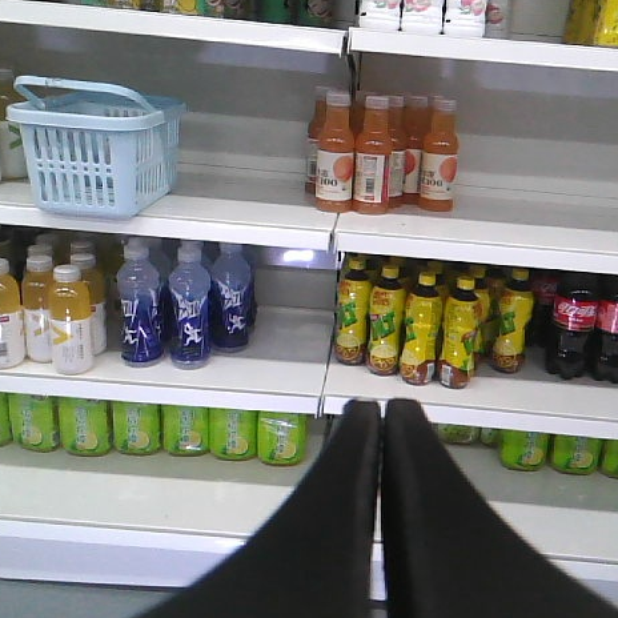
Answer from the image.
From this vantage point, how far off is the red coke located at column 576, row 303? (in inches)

around 48.0 in

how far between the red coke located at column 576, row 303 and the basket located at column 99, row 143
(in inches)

around 33.2 in

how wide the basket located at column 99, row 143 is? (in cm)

around 24.6 cm

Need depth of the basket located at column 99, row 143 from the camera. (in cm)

around 94.6 cm

